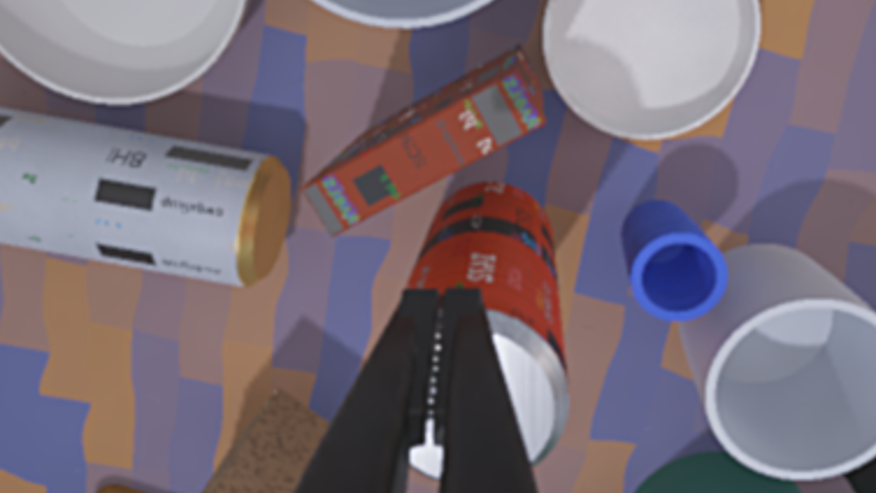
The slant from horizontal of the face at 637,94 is 0°.
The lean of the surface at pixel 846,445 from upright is 1°.
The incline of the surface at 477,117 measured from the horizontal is 0°.
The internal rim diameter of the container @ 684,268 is 1 inch.
